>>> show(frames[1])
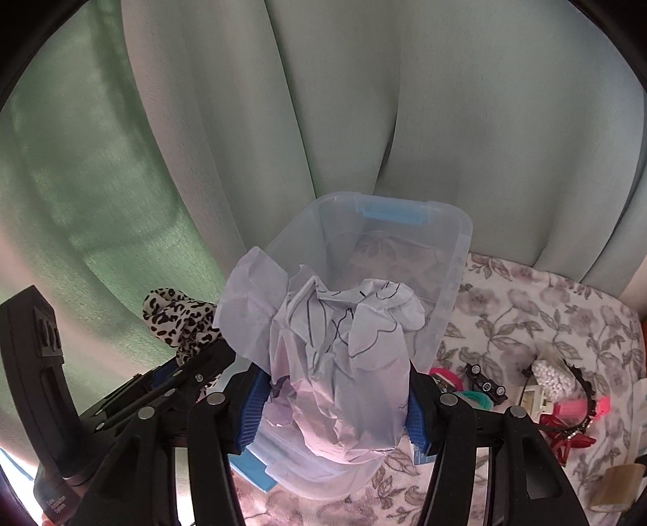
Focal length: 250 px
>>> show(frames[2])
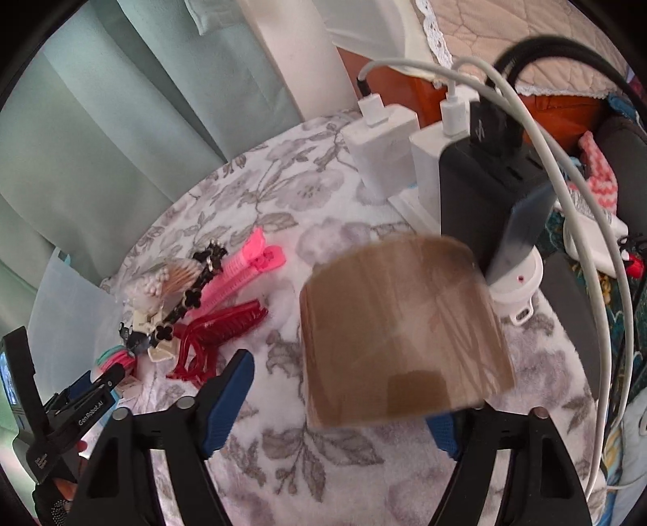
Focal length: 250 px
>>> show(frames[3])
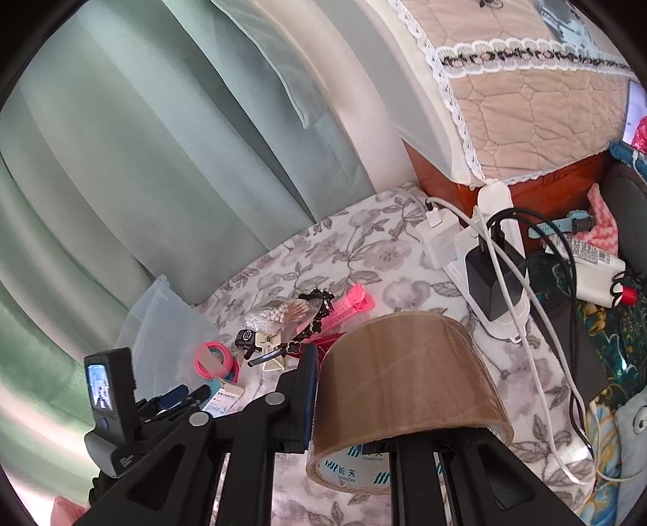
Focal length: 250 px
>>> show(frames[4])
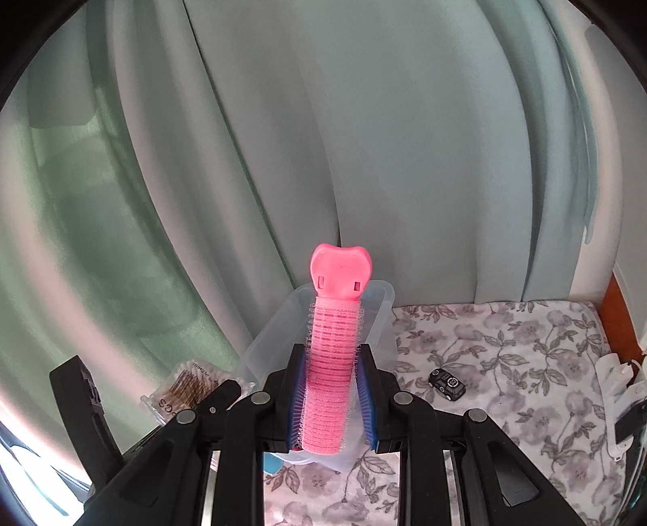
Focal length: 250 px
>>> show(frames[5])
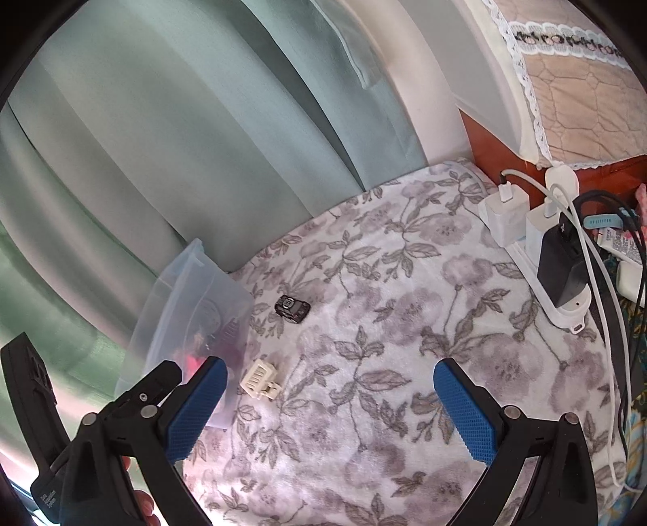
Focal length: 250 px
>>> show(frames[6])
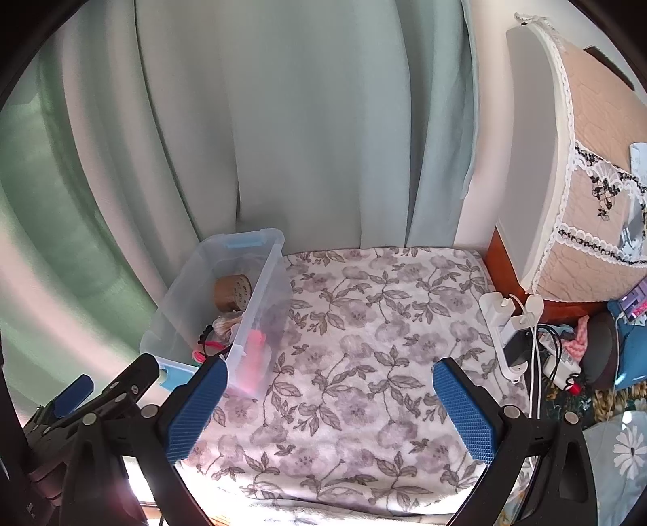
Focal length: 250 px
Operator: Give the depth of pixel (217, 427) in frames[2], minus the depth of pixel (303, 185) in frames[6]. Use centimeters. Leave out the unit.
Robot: -39.4
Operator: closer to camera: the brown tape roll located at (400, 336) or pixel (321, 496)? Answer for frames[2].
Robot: brown tape roll located at (400, 336)
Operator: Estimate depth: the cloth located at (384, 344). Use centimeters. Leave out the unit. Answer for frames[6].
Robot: 44.6
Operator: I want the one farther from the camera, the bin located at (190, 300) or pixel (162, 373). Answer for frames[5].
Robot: bin located at (190, 300)
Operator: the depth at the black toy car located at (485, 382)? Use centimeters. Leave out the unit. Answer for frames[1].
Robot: 24.9
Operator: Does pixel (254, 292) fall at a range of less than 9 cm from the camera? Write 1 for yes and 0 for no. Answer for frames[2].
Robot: 0
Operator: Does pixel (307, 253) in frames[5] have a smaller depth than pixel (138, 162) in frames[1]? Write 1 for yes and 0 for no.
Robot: 0
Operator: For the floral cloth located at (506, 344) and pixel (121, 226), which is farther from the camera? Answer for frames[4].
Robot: floral cloth located at (506, 344)
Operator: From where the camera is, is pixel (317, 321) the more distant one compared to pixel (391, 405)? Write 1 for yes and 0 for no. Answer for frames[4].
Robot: 1
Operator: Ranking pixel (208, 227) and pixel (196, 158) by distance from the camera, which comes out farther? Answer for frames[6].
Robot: pixel (208, 227)
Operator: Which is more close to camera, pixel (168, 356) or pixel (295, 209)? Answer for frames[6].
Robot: pixel (168, 356)
